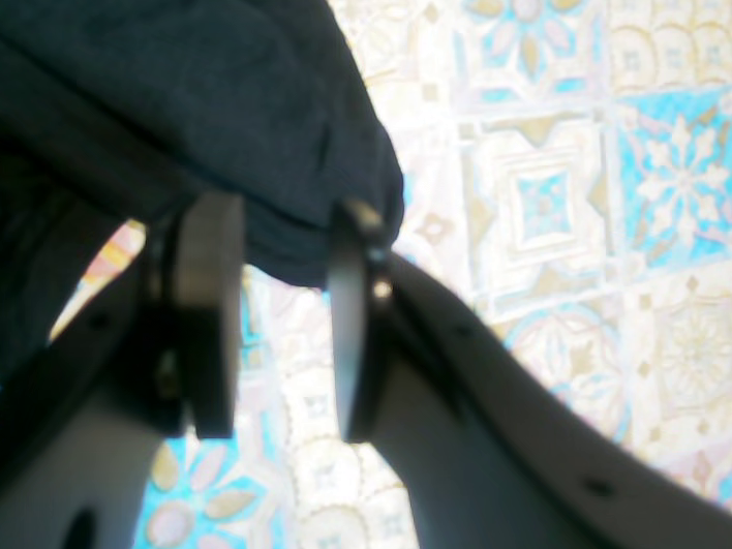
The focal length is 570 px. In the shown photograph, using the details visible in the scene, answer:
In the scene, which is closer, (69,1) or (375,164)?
(69,1)

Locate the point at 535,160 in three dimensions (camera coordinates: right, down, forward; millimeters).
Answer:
(73, -51, 267)

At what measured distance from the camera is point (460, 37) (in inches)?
9.74

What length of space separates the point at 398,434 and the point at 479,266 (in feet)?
0.556

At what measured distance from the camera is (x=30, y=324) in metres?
0.168

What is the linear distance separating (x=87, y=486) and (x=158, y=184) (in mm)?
128

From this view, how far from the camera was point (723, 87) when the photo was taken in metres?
0.324

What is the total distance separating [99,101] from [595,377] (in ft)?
0.810

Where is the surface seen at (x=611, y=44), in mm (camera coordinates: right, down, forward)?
(113, -108, 287)

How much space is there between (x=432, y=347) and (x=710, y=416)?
303mm

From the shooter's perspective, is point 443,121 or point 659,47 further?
point 659,47

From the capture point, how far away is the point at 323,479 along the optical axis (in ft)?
0.727

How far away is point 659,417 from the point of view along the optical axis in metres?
0.308

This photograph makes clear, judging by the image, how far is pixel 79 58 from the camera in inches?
6.37

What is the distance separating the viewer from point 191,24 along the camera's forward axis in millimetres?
173

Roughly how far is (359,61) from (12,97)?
0.128 m

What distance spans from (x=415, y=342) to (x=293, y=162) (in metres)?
0.110

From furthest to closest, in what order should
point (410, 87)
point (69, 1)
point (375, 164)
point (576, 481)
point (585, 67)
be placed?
point (585, 67) > point (410, 87) > point (375, 164) > point (69, 1) > point (576, 481)

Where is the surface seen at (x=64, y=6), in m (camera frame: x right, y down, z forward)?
(-0.092, -0.082, 0.161)

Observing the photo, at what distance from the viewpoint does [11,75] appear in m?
0.156

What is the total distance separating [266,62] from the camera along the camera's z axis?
180mm

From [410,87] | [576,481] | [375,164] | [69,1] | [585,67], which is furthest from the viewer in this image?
[585,67]

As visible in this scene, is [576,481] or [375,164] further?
[375,164]
